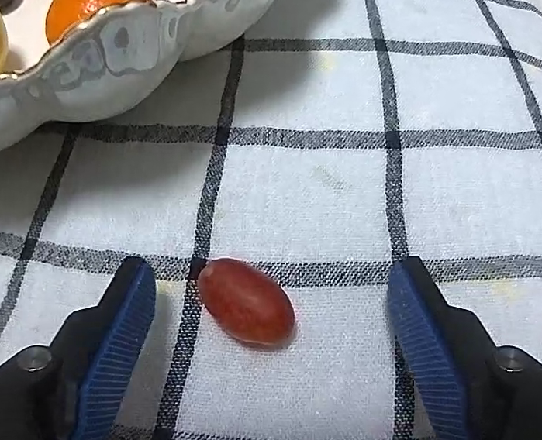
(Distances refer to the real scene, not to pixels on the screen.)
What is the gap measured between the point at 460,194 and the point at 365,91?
57 mm

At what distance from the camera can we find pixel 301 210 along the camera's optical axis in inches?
6.07

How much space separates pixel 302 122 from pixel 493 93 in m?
0.082

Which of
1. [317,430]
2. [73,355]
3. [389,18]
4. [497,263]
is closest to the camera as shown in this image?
[73,355]

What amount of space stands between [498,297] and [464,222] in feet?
0.092

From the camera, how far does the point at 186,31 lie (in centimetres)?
13.1

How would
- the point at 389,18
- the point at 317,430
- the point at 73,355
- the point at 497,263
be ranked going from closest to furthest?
1. the point at 73,355
2. the point at 317,430
3. the point at 497,263
4. the point at 389,18

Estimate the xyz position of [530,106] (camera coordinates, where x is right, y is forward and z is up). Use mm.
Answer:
(107, 172, 43)

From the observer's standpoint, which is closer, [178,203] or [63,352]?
[63,352]

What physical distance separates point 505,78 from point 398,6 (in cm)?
6.6

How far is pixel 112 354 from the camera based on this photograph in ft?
0.296

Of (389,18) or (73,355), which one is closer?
(73,355)

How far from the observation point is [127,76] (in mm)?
124

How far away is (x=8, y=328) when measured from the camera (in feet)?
0.431

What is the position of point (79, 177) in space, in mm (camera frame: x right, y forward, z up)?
(-68, 162, 13)

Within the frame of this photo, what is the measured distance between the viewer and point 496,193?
0.503ft

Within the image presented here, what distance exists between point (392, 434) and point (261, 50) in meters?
0.156

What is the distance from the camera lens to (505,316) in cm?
13.0

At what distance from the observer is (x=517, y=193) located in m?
0.152

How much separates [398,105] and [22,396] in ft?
0.521

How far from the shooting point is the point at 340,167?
6.42 inches

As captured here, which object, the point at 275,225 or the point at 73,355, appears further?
the point at 275,225

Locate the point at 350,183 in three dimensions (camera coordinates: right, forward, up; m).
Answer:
(0.026, 0.159, 0.012)
